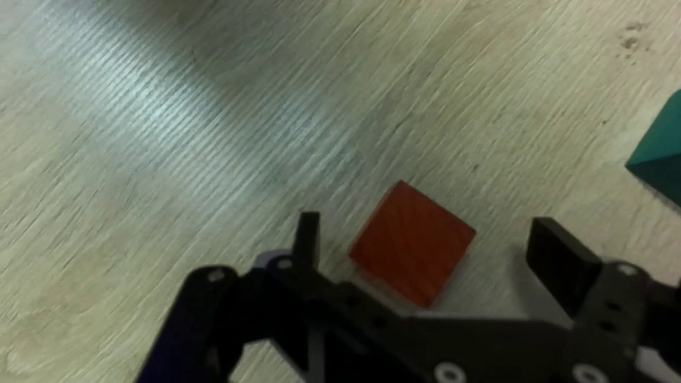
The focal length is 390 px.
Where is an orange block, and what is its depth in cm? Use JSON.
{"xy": [412, 245], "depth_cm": 17.4}
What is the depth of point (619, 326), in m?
0.085
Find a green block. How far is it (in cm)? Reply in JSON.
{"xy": [662, 146], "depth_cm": 18.7}
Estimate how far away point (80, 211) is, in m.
0.198
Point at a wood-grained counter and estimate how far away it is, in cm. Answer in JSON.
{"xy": [155, 115], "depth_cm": 20.4}
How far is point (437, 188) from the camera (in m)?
0.202
